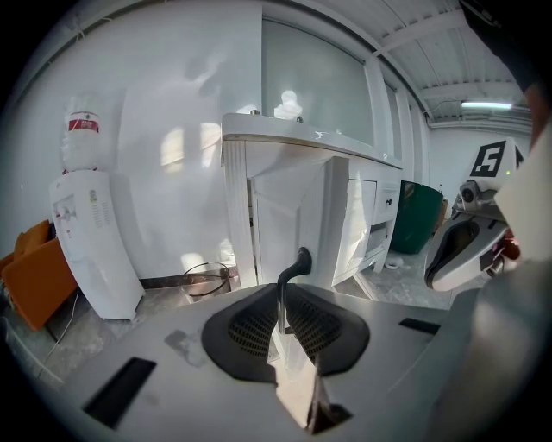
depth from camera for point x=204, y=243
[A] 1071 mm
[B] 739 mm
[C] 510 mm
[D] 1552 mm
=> [B]
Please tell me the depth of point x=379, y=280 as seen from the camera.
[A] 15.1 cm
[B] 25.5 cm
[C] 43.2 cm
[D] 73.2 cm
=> [D]
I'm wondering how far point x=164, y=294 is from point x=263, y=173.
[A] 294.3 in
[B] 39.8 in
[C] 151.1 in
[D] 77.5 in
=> [B]
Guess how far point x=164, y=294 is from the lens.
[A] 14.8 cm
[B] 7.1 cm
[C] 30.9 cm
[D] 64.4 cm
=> [D]
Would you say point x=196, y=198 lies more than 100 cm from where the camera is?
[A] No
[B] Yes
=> [A]
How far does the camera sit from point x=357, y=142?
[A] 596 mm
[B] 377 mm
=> [B]
